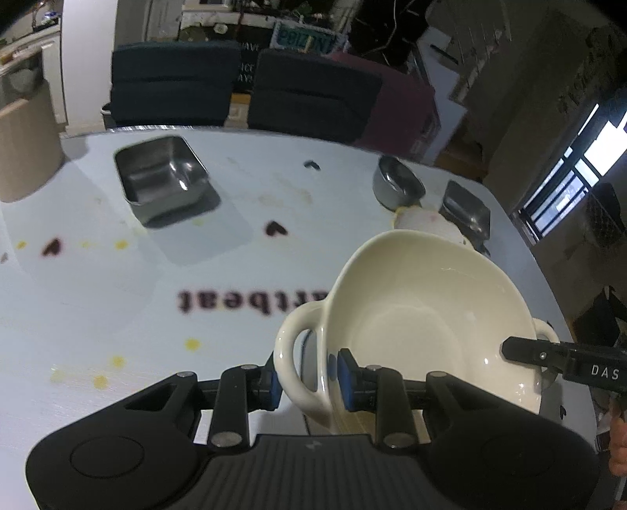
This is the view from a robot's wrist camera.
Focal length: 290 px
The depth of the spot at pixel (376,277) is 186 mm.
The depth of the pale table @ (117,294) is 251 mm.
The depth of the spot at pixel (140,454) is 48 mm.
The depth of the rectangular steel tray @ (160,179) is 354 mm.
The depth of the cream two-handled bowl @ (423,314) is 207 mm.
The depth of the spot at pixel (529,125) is 1845 mm.
